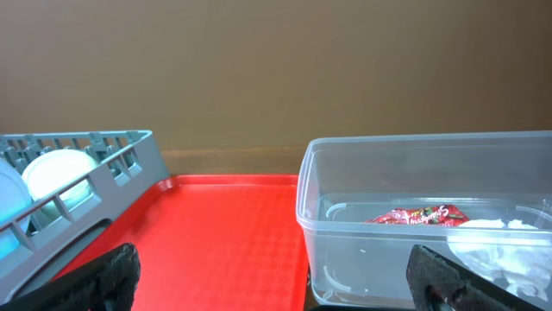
In this image, the white napkin at pixel column 516, row 263 sits on the gripper's right.
In this image, the red wrapper at pixel column 442, row 215 sits on the gripper's right.
Measured along the approach axis, the fingertips are short of the red wrapper at pixel column 442, row 215 by 21.5 centimetres.
Projected onto the approach axis, the distance from the fingertips to the white napkin at pixel column 516, row 263 comes to 9.3 centimetres.
